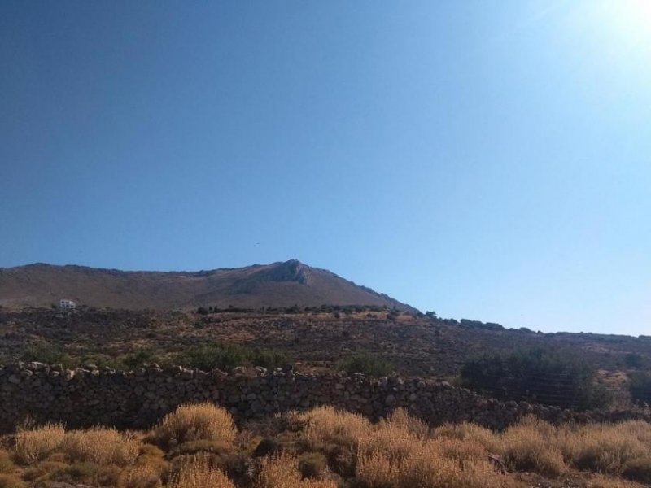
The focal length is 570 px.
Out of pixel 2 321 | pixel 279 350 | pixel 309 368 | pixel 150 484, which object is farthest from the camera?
pixel 2 321

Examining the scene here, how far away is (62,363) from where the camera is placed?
20.5 metres

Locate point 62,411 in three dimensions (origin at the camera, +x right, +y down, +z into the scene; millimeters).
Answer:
(-7025, 4484, 15336)

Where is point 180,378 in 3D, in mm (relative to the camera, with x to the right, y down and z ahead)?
(-4143, 3841, 16391)

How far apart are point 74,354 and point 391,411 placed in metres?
18.9

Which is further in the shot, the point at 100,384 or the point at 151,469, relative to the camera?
the point at 100,384

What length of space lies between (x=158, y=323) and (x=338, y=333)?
15295 mm

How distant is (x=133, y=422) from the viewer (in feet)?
51.6

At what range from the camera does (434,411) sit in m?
17.9

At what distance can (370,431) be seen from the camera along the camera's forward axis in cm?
1348

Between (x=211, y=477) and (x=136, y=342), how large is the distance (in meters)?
29.7

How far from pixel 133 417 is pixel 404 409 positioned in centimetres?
776

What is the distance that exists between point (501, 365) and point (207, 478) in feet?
69.8

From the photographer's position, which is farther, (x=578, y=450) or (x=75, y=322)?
(x=75, y=322)

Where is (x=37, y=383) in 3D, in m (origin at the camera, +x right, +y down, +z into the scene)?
(-7.71, 3.73, 15.36)

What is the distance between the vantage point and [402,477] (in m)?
9.94

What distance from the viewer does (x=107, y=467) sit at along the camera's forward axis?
10688 millimetres

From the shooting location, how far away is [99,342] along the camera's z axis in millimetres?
36094

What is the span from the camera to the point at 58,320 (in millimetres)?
45562

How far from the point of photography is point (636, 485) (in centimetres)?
1149

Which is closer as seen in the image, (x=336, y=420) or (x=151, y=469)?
(x=151, y=469)

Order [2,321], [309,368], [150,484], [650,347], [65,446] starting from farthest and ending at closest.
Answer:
[650,347] → [2,321] → [309,368] → [65,446] → [150,484]

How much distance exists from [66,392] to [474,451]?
1070 cm
